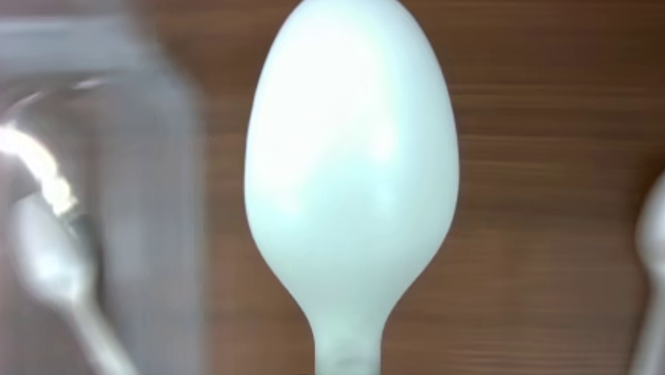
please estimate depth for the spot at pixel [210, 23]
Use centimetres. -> 27.4 cm
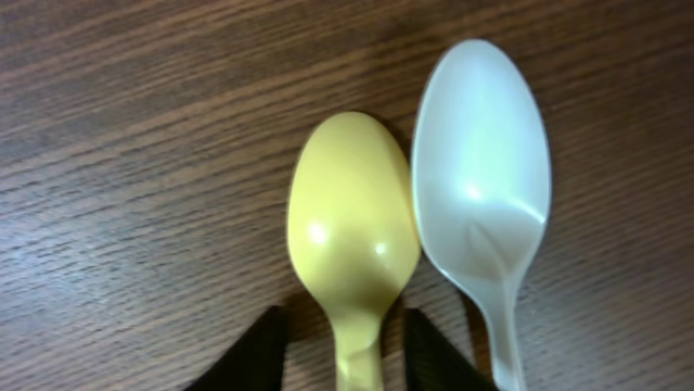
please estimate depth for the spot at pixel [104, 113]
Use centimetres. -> 9.2 cm
